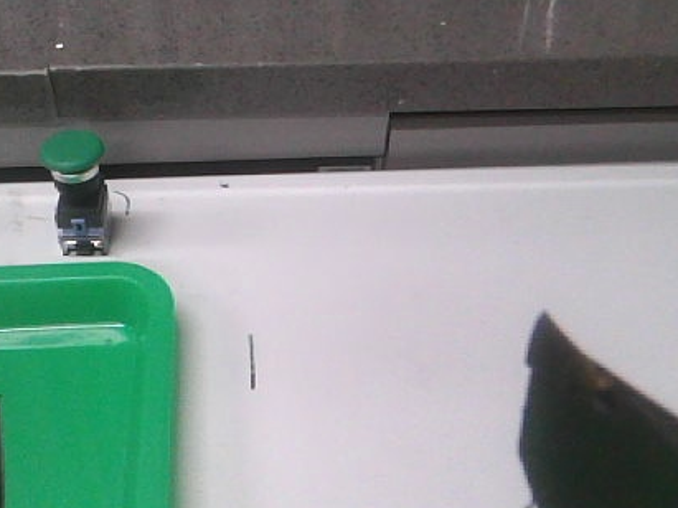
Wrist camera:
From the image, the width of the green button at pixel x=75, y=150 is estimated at 36 millimeters.
